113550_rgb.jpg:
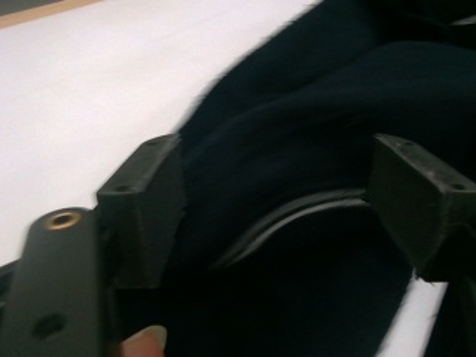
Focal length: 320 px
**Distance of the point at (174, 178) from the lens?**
103 millimetres

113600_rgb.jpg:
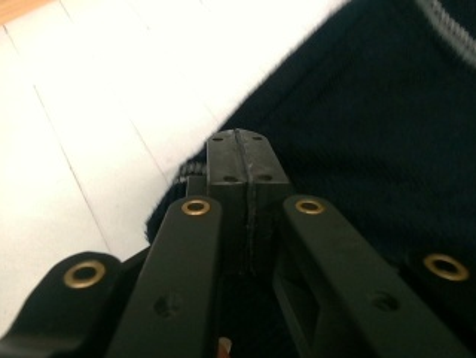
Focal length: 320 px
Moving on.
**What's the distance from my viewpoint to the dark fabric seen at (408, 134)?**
131 millimetres

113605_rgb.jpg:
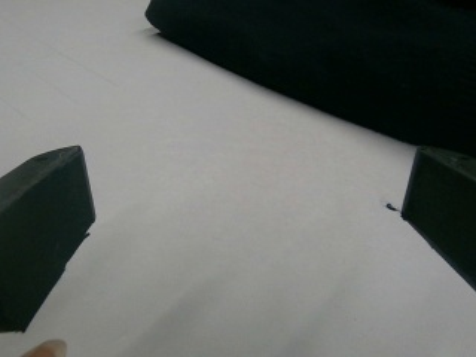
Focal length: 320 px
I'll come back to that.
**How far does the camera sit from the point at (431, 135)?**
200 millimetres

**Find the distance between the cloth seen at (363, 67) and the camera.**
210 millimetres

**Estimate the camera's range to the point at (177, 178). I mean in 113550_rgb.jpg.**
106 millimetres

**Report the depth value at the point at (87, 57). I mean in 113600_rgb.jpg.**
153 millimetres

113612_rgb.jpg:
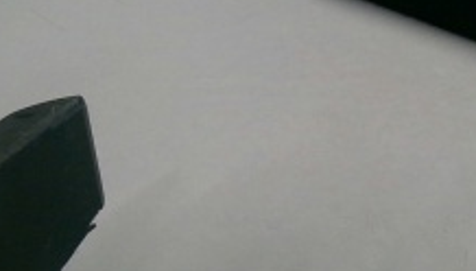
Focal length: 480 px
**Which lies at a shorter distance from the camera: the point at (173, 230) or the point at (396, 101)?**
the point at (173, 230)

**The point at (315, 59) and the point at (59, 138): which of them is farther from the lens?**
the point at (315, 59)

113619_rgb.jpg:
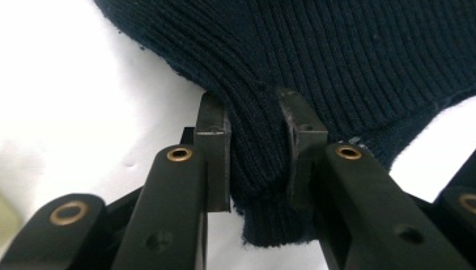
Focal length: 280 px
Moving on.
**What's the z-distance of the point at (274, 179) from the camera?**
94 millimetres

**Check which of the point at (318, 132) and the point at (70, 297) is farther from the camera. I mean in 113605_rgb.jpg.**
the point at (318, 132)

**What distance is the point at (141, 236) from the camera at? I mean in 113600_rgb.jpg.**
115 millimetres

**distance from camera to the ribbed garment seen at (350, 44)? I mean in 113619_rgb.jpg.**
121 millimetres

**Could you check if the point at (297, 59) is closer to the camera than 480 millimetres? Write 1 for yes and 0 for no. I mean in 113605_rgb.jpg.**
1

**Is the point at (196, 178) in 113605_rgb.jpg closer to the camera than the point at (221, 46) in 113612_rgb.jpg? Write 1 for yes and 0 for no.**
1

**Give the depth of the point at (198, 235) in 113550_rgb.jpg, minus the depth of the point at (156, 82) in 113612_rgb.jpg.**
-49 millimetres

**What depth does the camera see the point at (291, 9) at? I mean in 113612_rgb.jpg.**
226 millimetres

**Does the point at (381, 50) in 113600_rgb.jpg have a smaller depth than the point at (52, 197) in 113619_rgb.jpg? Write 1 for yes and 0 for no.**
0

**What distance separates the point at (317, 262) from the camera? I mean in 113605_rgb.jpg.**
139 millimetres

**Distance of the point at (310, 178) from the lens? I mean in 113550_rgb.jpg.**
154 millimetres

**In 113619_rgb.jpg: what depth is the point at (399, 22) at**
124 millimetres

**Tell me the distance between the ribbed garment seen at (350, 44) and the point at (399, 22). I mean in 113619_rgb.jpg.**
26 millimetres

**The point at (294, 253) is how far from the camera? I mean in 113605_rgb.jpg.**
141 millimetres

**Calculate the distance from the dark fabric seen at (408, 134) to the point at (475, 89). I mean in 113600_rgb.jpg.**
39 millimetres

